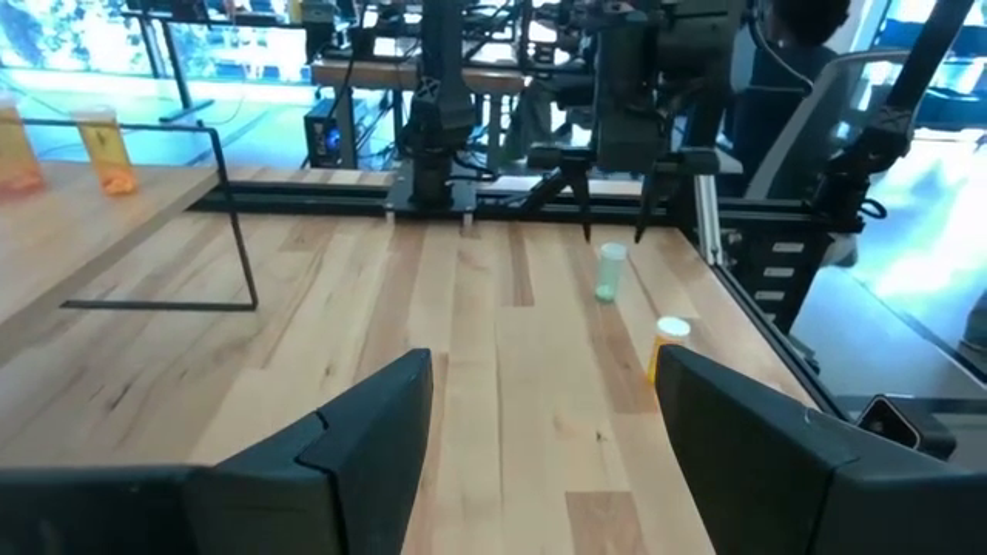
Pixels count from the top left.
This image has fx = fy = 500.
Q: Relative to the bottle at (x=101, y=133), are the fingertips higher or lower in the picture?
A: lower
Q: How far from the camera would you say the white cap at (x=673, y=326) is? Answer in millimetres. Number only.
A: 415
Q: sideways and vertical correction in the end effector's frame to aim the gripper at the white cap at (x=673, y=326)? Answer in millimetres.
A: 134 right, 120 down
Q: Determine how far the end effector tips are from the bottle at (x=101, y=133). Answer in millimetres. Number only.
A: 387
